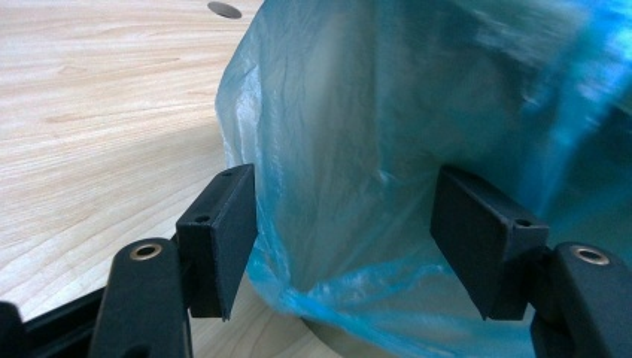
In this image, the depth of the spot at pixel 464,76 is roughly 0.103 meters.
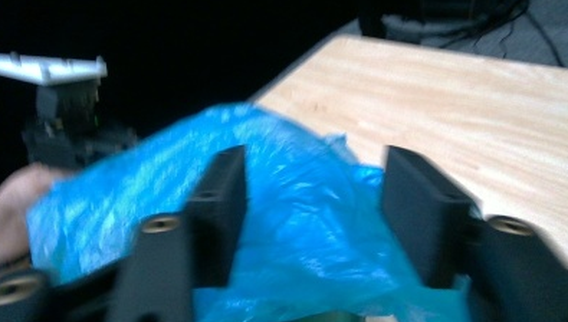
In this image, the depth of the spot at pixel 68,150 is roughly 0.257 meters.
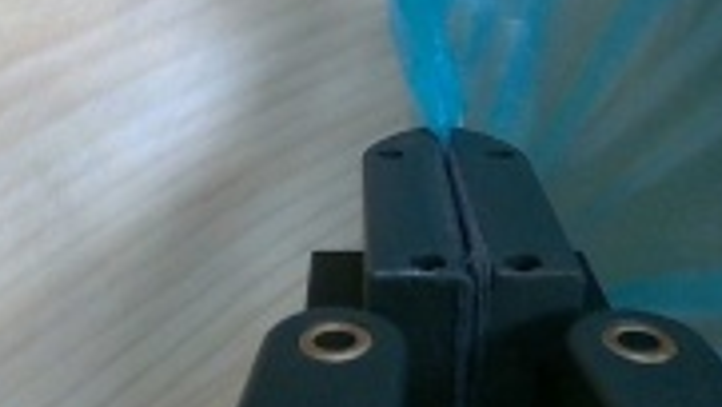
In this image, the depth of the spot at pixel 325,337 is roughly 0.077 meters.
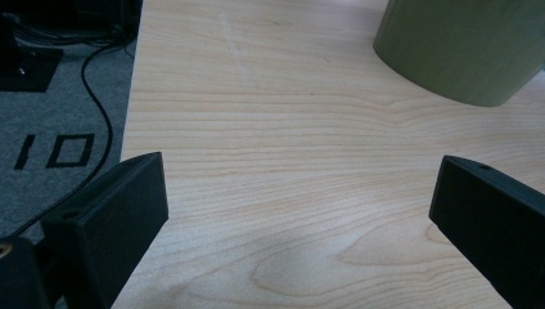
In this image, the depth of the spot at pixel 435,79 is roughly 0.275 meters.
